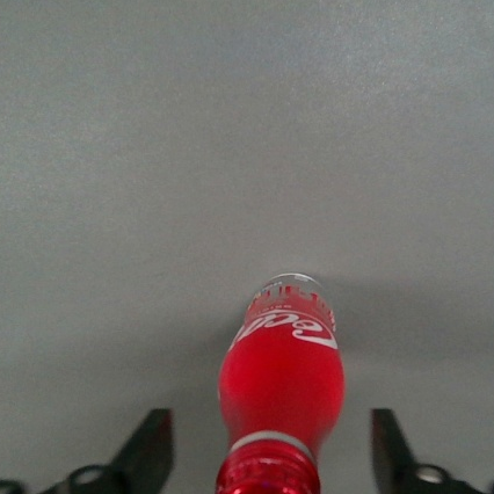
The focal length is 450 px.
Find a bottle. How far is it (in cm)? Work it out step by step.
Pixel: (282, 382)
Edges: (222, 409), (338, 416)
Span in pixels = sqrt((338 - 222)^2 + (416 - 409)^2) = 116 px
True span ≈ 4.2 cm
Depth = focal length * true span / span in pixels = 450 * 4.2 / 116 = 16.3 cm
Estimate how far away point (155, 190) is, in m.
0.278
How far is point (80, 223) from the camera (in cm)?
28.2
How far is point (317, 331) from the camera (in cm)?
19.1
